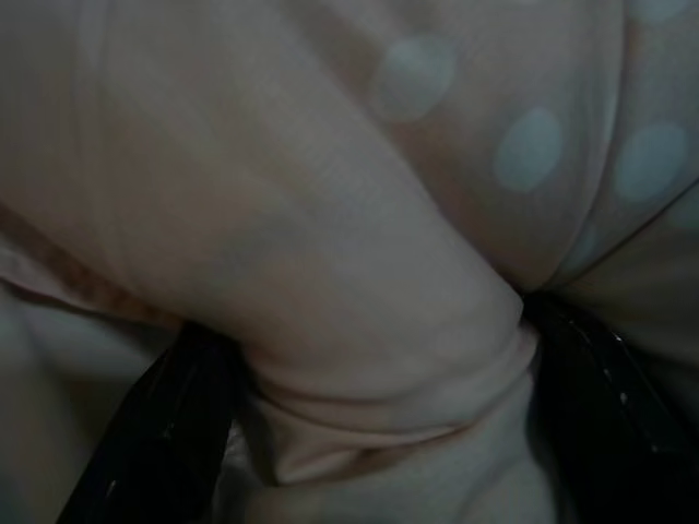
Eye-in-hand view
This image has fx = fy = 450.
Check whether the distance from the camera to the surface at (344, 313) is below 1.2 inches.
No.

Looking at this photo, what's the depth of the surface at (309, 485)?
3.0 inches.

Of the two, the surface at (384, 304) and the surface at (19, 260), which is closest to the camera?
The surface at (384, 304).

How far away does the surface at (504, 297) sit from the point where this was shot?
3.1 inches.

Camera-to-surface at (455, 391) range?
2.9 inches.

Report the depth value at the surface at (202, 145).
2.3 inches.

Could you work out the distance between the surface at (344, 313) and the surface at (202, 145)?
1.2 inches.

